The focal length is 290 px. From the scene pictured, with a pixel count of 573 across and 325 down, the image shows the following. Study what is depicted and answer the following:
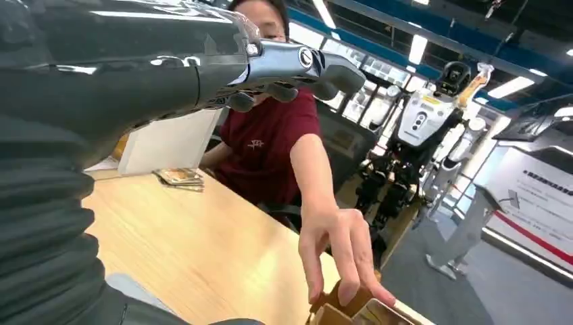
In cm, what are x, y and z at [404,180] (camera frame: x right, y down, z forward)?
(74.9, 10.5, 191.1)

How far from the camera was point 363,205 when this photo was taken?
211.8 centimetres

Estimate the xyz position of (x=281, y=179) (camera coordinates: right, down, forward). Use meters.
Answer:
(-0.030, 0.047, 0.894)

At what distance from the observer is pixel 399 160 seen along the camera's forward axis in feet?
6.387

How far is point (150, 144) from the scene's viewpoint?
53.2 cm

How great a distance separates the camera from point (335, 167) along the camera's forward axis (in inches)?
42.27

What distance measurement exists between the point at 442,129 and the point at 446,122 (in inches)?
1.95

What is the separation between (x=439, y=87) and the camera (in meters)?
1.837

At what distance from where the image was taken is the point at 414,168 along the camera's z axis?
190.2cm

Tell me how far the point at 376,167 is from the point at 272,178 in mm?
1314

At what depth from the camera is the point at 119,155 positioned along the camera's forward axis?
1.750ft

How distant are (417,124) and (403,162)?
0.280 meters

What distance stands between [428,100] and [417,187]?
1.840ft

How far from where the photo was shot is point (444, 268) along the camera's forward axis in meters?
2.986

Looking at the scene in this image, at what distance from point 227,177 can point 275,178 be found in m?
0.176

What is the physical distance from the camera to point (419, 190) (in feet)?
6.265

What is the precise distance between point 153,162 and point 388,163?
1.702m

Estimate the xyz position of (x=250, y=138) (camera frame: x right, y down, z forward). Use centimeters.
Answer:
(-12.4, -7.9, 88.5)
